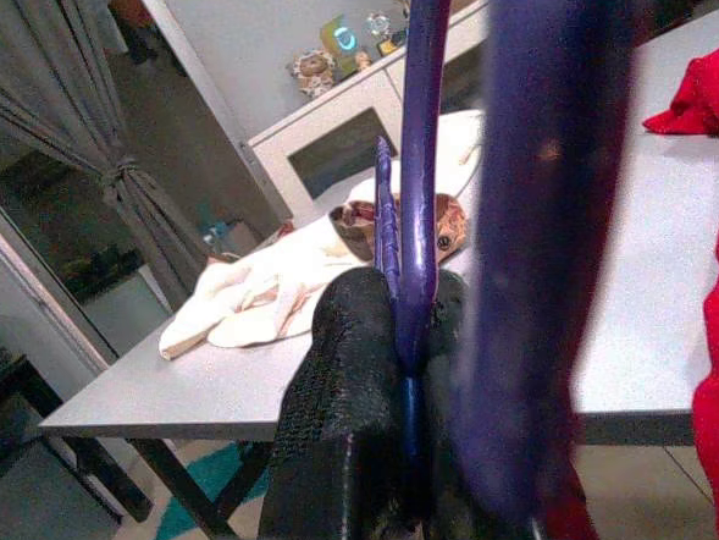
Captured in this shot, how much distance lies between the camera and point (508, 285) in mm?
55

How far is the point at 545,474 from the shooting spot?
2.44 inches

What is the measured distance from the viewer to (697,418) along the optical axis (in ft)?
0.537

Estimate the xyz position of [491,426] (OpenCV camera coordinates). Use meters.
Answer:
(0.016, 0.020, 0.062)

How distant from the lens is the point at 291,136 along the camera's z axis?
123.5 cm

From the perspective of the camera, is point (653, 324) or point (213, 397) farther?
point (213, 397)

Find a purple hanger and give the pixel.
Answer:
(419, 154)

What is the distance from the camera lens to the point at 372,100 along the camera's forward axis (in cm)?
120.8

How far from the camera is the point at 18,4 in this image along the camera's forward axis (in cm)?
130.0

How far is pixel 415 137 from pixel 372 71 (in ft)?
3.894

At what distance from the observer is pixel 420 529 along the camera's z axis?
0.066 m

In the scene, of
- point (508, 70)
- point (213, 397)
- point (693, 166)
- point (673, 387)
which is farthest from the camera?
point (213, 397)

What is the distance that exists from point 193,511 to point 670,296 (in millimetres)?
685

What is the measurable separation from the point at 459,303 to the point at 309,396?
0.026 metres

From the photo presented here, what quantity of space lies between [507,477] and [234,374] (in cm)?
38.0

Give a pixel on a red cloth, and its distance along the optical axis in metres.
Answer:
(712, 104), 0.320 metres

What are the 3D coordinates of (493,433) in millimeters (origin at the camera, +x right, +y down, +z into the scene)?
(17, 20, 62)

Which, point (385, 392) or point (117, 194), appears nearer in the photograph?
point (385, 392)

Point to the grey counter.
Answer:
[643, 337]

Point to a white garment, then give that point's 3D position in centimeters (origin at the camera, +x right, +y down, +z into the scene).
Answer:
(267, 292), at (-9.2, 2.2, 48.9)

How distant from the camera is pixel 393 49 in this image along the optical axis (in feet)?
4.456
